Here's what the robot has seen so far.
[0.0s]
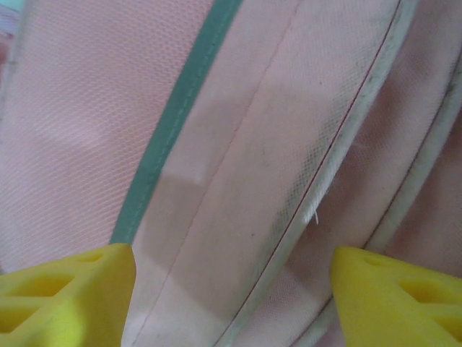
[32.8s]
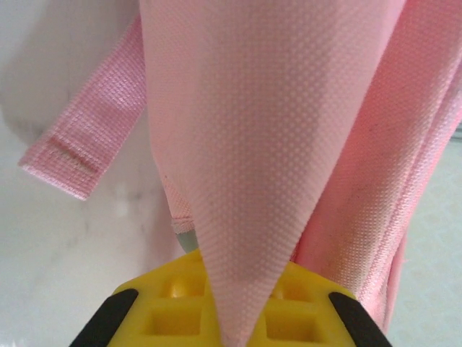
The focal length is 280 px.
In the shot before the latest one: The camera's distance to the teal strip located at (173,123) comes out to 4.0 inches.
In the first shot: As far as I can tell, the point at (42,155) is 4.7 inches from the camera.
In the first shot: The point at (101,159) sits 4.3 inches from the camera.
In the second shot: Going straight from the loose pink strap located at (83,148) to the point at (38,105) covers 0.7 inches.
